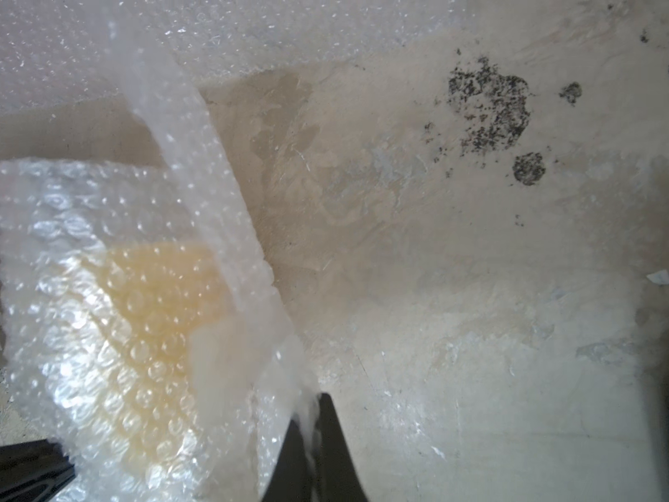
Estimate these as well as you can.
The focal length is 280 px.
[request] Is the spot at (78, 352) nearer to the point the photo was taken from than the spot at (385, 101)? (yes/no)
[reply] Yes.
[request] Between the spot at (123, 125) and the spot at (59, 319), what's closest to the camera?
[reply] spot at (59, 319)
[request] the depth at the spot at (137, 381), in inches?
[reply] 5
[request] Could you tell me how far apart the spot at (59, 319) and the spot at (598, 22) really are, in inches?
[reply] 13
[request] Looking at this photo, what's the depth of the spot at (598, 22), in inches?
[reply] 7
